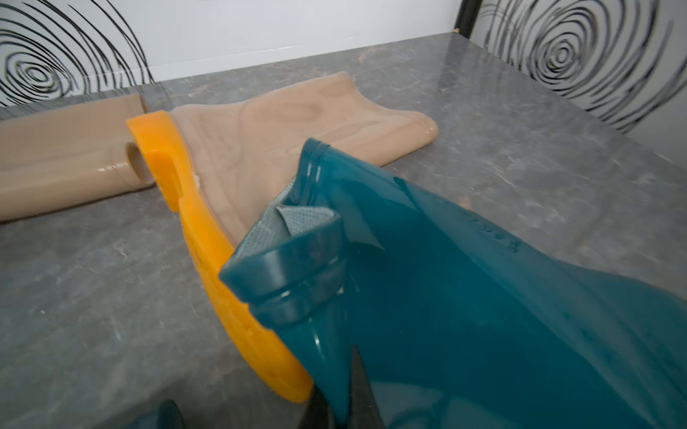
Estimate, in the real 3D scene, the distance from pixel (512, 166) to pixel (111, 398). 39.2 cm
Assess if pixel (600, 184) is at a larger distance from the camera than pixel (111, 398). yes
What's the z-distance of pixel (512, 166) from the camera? 26.8 cm
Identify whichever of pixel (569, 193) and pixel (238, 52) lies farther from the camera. pixel (238, 52)
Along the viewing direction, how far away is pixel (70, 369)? 16.0 cm
